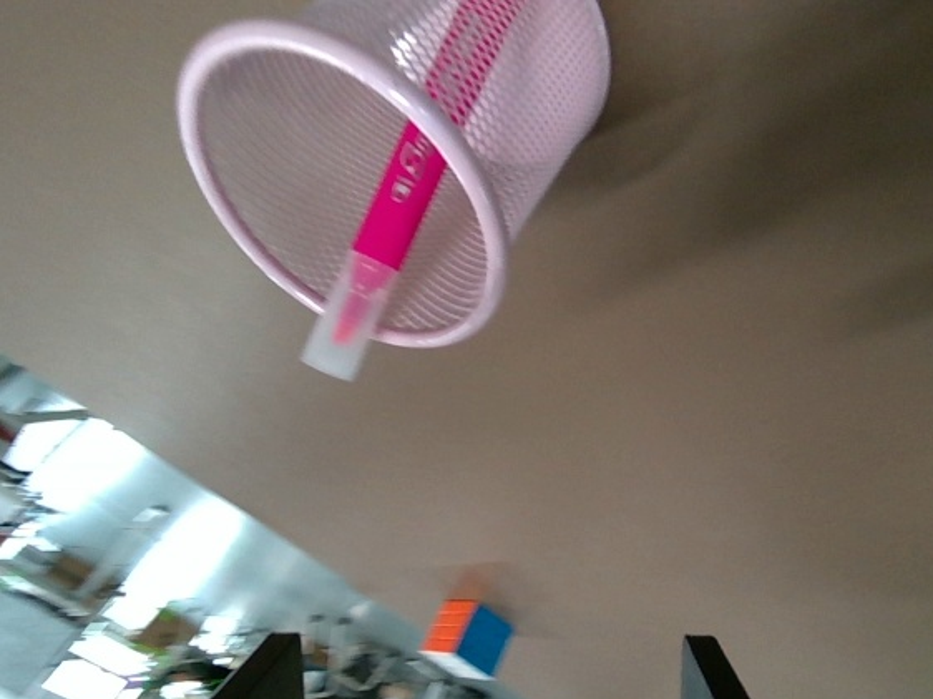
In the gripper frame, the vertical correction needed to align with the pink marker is 14.4 centimetres up.
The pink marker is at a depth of 14.4 centimetres.
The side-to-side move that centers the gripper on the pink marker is 0.4 centimetres left.
